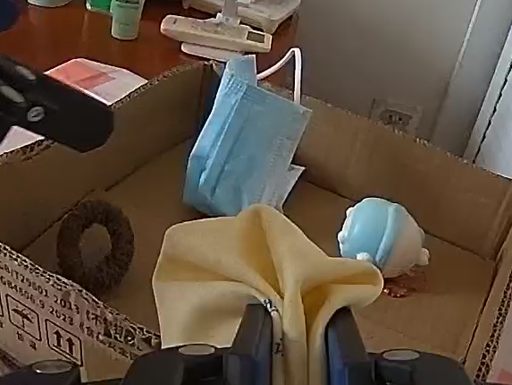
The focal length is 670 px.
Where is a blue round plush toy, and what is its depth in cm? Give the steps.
Pixel: (379, 239)
Edge pixels: (344, 218), (428, 257)
Apparent span = √((428 - 344)² + (257 - 218)²) = 93 px
Physical span ≈ 5.7 cm
Distance from the camera = focal length · physical span / apparent span = 670 · 5.7 / 93 = 41.1 cm
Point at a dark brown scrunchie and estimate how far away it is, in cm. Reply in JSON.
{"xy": [96, 243], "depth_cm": 36.4}
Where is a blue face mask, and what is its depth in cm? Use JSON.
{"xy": [241, 144], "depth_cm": 39.4}
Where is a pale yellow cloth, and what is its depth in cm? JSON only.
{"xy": [251, 280], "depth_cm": 14.4}
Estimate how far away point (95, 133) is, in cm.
21.0
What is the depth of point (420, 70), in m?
1.08
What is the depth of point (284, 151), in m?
0.41
